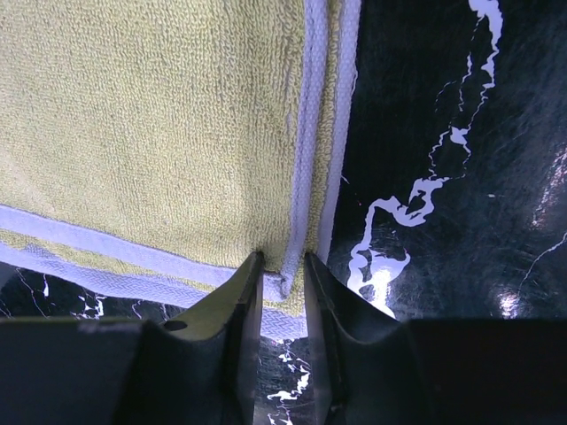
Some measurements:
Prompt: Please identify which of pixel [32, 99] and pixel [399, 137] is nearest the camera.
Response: pixel [399, 137]

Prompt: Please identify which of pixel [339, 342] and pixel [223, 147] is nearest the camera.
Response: pixel [339, 342]

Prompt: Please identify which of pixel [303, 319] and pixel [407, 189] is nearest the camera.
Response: pixel [407, 189]

